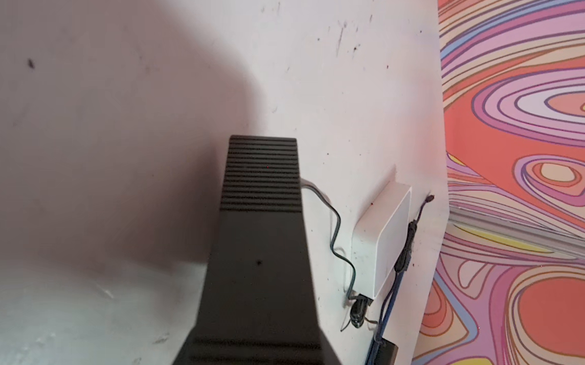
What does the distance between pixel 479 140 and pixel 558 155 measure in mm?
120

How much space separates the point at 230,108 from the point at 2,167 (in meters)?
0.09

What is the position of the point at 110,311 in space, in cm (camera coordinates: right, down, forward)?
(-6.3, 4.1, 11.6)

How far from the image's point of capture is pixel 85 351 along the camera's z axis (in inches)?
4.37

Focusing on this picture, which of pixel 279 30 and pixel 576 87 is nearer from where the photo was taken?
pixel 279 30

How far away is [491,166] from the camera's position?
75.6 centimetres

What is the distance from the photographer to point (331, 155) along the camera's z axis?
0.806 ft

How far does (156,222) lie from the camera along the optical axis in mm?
124

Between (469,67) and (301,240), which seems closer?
(301,240)

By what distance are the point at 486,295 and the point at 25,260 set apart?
39.49 inches

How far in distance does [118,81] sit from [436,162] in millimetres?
600

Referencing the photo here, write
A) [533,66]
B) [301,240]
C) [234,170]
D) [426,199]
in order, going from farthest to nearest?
1. [426,199]
2. [533,66]
3. [234,170]
4. [301,240]

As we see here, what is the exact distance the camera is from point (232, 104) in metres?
0.15

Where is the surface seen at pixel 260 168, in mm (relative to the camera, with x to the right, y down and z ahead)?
(-11, -5, 115)

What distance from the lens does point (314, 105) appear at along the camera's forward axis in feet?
0.69

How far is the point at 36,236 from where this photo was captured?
89 millimetres

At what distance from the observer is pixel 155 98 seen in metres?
0.11

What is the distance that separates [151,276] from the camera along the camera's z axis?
128 mm

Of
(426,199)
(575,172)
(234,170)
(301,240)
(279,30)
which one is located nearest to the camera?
(301,240)

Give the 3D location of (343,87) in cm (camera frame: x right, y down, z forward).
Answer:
(3.5, -6.3, 24.0)

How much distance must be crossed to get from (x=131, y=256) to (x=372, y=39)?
0.23m

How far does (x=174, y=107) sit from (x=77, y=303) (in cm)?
6.8

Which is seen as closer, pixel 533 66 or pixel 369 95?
pixel 369 95
